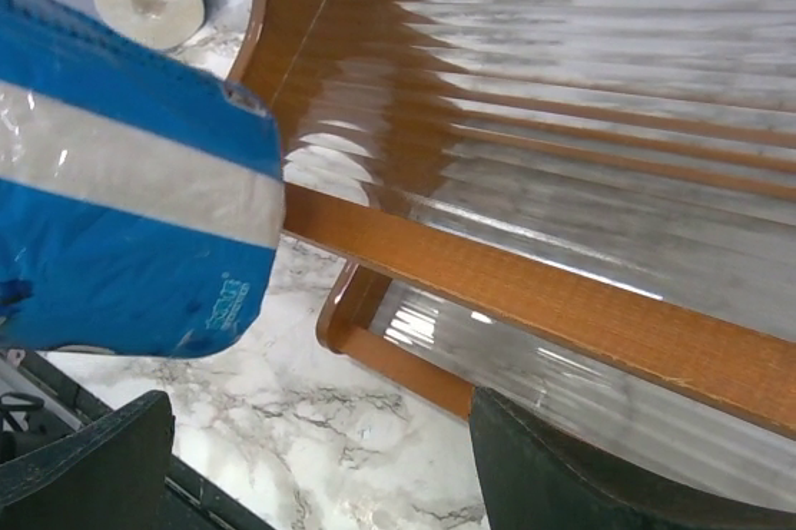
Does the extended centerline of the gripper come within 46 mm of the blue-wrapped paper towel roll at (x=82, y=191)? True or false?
False.

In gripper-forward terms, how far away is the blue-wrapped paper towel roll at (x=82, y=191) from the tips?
Still 3.9 cm.

